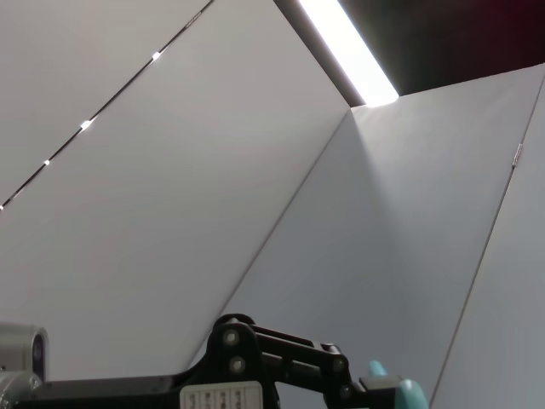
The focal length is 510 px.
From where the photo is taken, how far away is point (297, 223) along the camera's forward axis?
3.329 feet

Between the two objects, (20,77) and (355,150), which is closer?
(20,77)

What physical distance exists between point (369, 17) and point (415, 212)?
105.19 inches

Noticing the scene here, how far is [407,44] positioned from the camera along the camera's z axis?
10.262 ft

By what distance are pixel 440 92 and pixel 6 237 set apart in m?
0.81

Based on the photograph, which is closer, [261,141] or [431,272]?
[431,272]

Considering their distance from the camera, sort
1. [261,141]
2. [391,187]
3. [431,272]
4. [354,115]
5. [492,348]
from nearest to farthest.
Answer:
1. [492,348]
2. [431,272]
3. [391,187]
4. [261,141]
5. [354,115]

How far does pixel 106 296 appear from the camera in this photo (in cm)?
82.3

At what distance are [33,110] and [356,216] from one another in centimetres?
54.4

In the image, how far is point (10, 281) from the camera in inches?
29.09

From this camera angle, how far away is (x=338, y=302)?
78.0 cm

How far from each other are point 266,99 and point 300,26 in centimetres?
203.1

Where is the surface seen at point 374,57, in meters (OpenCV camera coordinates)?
(0.617, -0.951, 3.328)

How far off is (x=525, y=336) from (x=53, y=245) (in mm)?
646

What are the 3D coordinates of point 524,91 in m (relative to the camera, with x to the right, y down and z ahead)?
(0.405, -0.187, 0.855)

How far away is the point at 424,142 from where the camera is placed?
0.94 meters

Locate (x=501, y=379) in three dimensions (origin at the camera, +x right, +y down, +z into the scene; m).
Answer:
(0.229, 0.179, 0.536)

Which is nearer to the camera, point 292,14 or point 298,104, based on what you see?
point 298,104

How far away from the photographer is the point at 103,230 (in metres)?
0.83

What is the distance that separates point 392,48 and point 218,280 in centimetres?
264.3

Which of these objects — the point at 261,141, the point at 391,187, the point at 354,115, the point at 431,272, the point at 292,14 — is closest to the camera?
the point at 431,272

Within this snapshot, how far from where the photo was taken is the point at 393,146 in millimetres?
992

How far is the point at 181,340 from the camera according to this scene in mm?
899
